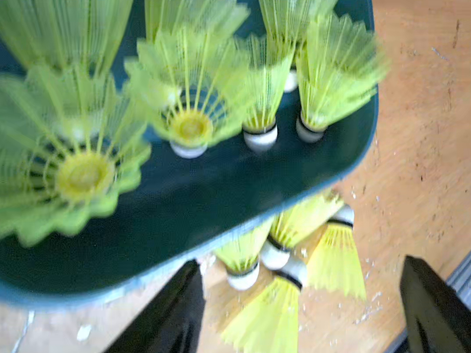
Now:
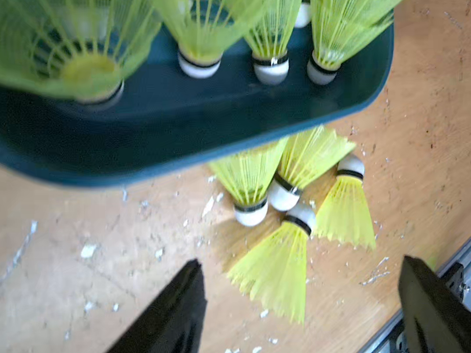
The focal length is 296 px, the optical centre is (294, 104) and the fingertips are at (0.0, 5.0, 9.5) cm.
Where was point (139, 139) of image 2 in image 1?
[130, 228]
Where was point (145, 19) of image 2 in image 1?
[134, 130]
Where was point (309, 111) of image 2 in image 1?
[301, 181]
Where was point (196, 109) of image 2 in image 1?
[186, 183]
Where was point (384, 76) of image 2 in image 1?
[371, 134]
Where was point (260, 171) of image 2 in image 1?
[252, 243]
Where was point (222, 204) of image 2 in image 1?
[216, 267]
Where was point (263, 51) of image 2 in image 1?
[252, 124]
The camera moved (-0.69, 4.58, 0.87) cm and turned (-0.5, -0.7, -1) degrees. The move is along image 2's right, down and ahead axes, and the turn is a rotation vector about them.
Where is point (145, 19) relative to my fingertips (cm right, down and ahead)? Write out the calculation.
Match in image 1: (134, 130)
Lens distortion: small
With the camera's turn undone = (134, 130) rotated by (0.5, 0.7, 1) degrees = (138, 124)
Disparity in y = 124 − 19 = 105 px
Pixels from centre = 124 − 104 = 20 px
Depth = (focal length × move down − pixels from centre × move ahead) ÷ disparity = (296 × 4.58 − 20 × 0.87) ÷ 105 = (1355.68 − 17.4) ÷ 105 = 1338.28 ÷ 105 = 12.7 cm
Right of the camera ≈ -6.4 cm
Down from the camera ≈ -3.4 cm
From the fingertips = (right, down, depth) − fingertips = (-6.4, -3.4, 12.7) − (0.0, 5.0, 9.5) = (-6.4, -8.4, 3.2) cm
Between the fingers? no
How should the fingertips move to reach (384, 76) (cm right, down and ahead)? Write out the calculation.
Match in image 1: (371, 134)
Lens distortion: small
With the camera's turn undone = (371, 134) rotated by (0.5, 0.7, 1) degrees = (374, 133)
Disparity in y = 133 − 76 = 57 px
Pixels from centre = 133 − 104 = 29 px
Depth = (focal length × move down − pixels from centre × move ahead) ÷ disparity = (296 × 4.58 − 29 × 0.87) ÷ 57 = (1355.68 − 25.23) ÷ 57 = 1330.45 ÷ 57 = 23.3 cm
Right of the camera = (x − centre x) × depth ÷ focal length = (384 − 294) × 23.3 ÷ 296 = 7.1 cm
Down from the camera = (y − centre y) × depth ÷ focal length = (76 − 104) × 23.3 ÷ 296 = -2.2 cm
From the fingertips = (right, down, depth) − fingertips = (7.1, -2.2, 23.3) − (0.0, 5.0, 9.5) = (7.1, -7.2, 13.8) cm
Between the fingers? no
